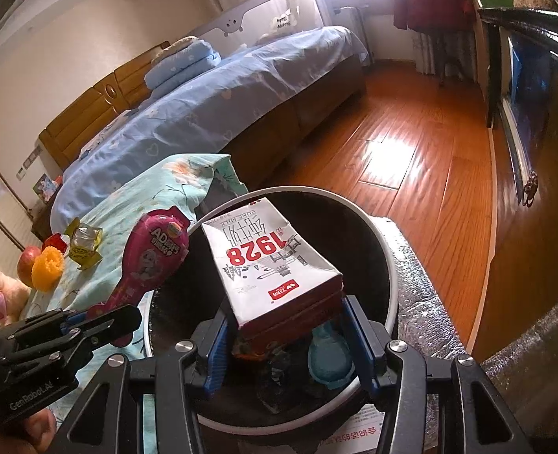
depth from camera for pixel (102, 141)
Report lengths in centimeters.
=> 146.7 centimeters
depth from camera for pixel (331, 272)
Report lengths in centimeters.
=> 9.6 centimeters
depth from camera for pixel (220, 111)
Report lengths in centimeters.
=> 69.8 centimeters
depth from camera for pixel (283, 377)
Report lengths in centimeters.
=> 19.4 centimeters
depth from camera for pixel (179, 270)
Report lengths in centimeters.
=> 21.5 centimeters
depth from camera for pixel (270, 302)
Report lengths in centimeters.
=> 9.1 centimeters
